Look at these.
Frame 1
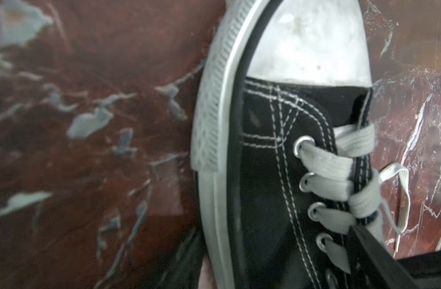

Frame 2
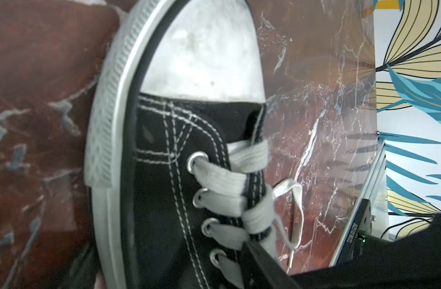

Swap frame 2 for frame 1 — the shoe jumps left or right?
right

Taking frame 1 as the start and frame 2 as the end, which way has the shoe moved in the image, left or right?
left

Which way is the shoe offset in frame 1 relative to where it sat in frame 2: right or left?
right

